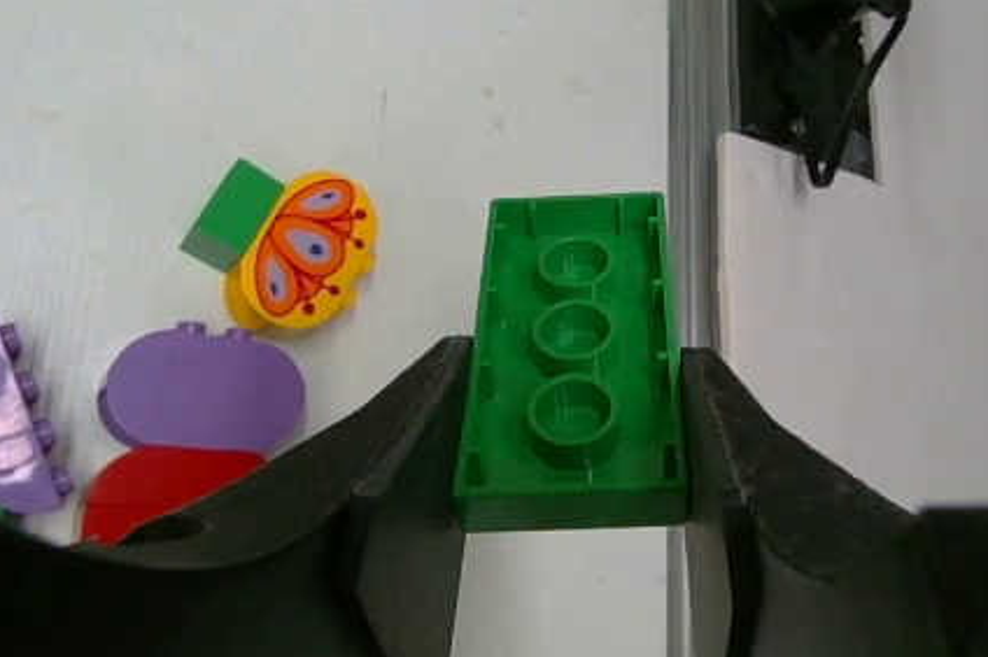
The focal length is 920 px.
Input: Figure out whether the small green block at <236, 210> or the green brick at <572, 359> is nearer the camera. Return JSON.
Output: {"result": "green brick"}
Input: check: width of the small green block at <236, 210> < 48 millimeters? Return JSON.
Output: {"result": true}
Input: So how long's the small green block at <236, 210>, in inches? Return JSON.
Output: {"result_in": 1.6}
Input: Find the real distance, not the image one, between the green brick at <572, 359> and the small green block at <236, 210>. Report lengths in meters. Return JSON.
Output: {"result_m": 0.229}
